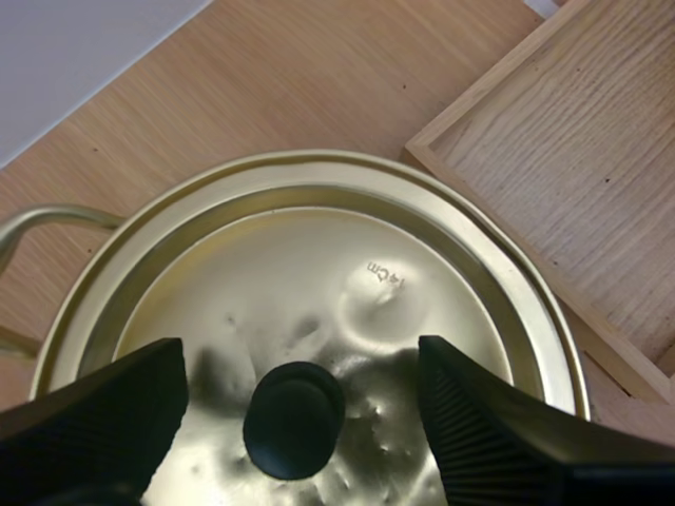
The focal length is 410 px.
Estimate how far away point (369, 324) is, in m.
0.13
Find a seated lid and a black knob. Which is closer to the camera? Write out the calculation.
Seated lid: at (316, 264), depth ≈ 13.8 cm
Black knob: at (294, 419), depth ≈ 10.0 cm
Comparison: 10.0 < 13.8
Answer: black knob
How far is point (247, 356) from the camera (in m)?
0.13
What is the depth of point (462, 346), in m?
0.13
